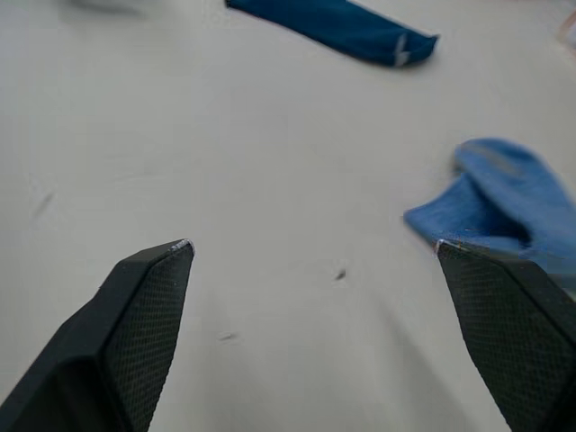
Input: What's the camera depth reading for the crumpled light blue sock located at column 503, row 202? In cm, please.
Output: approximately 20.1 cm
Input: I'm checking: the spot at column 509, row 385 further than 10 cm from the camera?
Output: nope
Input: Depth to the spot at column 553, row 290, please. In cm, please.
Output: approximately 6.6 cm
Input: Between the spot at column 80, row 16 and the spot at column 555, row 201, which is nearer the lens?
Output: the spot at column 555, row 201
